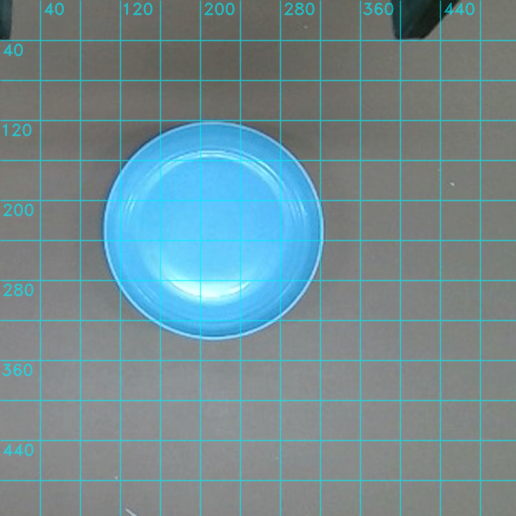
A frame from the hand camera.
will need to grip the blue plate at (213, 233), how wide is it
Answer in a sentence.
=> Measured across, the blue plate at (213, 233) comes to 0.198 m.
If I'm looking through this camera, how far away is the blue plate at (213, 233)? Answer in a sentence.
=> The estimated depth of the blue plate at (213, 233) from the camera is 0.596 m.
